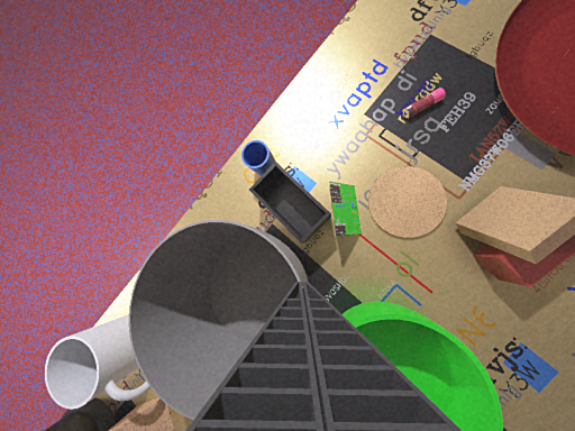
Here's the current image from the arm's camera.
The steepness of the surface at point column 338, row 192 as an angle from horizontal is 53 degrees.
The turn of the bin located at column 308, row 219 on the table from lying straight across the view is 45 degrees.
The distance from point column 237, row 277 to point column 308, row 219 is 13.1 cm.
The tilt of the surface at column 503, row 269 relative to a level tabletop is 89 degrees.
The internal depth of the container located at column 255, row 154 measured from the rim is 4.7 cm.
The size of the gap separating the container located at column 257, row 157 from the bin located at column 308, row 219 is 0.8 cm.
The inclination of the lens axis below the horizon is 77 degrees.
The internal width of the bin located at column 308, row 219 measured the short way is 4.2 cm.
